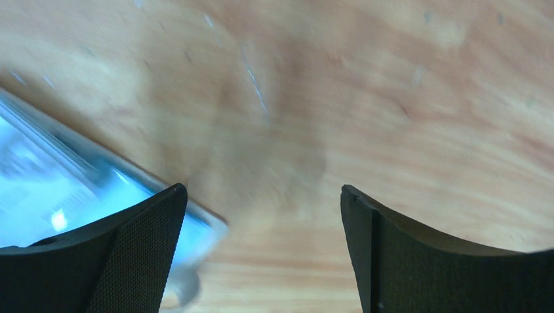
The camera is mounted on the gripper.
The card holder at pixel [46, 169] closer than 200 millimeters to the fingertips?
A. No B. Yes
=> B
